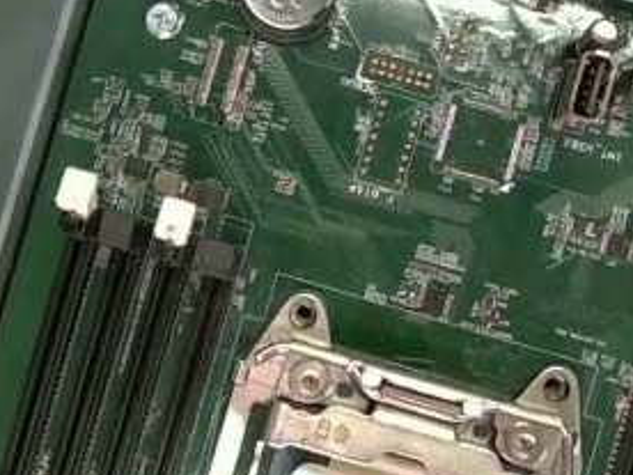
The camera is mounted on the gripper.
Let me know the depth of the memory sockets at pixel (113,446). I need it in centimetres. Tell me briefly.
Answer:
Looks like 19.0 cm.
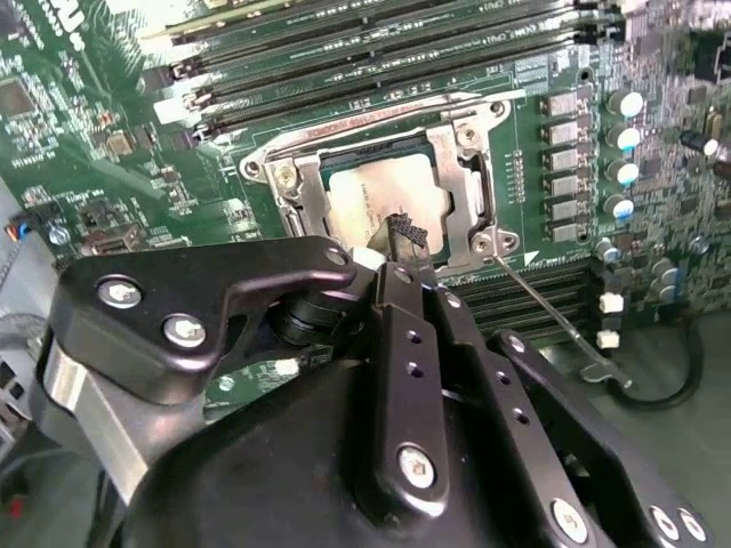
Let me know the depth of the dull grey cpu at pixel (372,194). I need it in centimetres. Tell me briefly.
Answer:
Looks like 17.2 cm.
